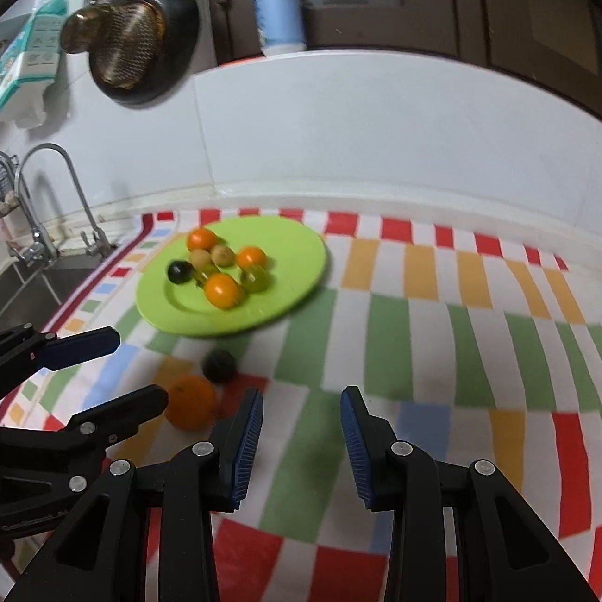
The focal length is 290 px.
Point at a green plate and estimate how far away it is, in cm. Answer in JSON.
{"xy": [172, 308], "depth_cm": 27.0}
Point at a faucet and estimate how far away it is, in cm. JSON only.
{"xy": [100, 245], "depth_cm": 41.0}
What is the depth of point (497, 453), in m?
0.15
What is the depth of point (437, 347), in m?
0.22
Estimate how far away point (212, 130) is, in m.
0.33
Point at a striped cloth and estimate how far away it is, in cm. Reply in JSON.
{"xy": [465, 337], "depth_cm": 22.5}
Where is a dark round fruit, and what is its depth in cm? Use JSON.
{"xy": [218, 364], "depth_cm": 20.4}
